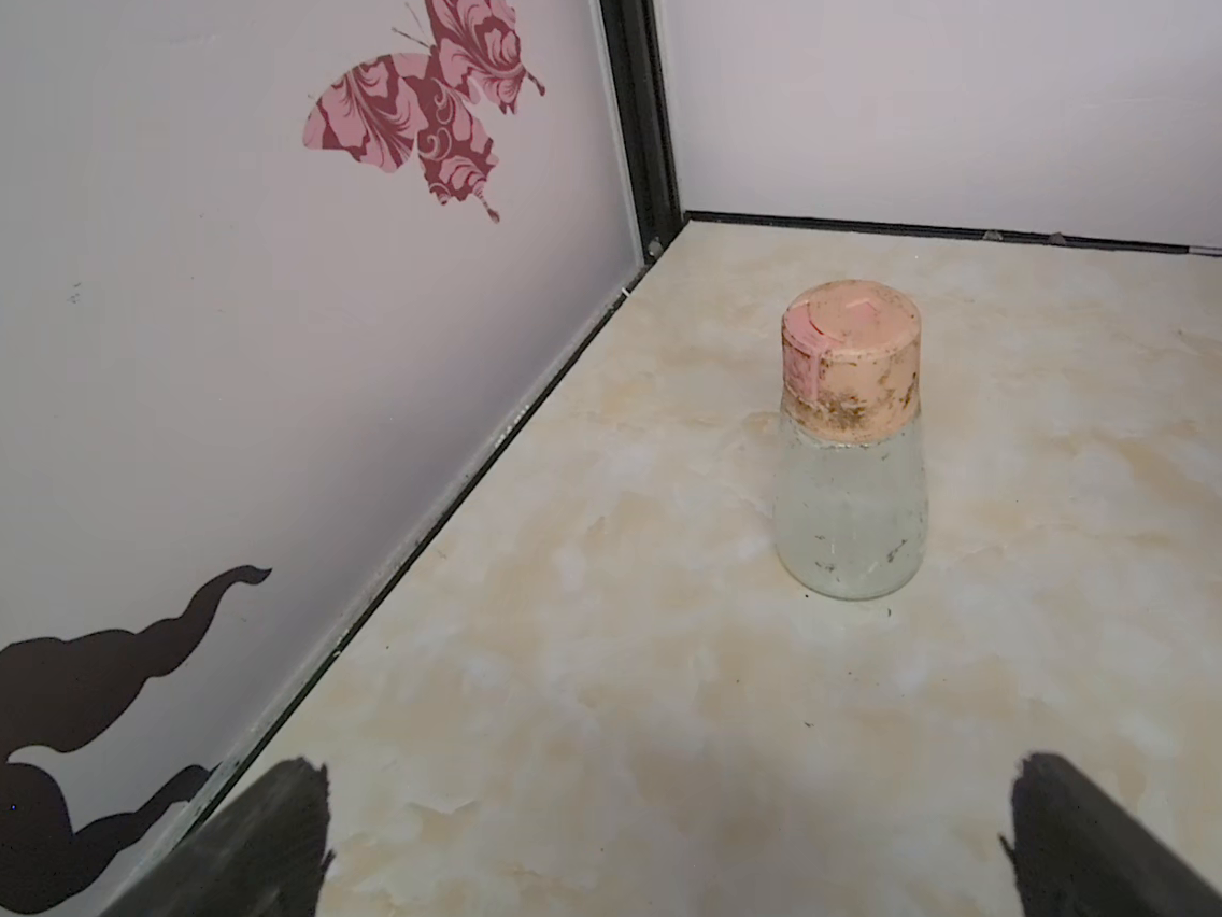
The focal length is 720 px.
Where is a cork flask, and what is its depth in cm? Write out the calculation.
Position in the image: (852, 443)
Edge pixels: (850, 280), (850, 600)
Size in the image = 600 - 280 = 320 px
Real size ≈ 11.6 cm
Depth = focal length · real size / size in the image = 720 · 11.6 / 320 = 26.1 cm
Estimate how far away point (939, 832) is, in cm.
22.4
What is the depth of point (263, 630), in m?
0.348
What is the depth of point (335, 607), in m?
0.381
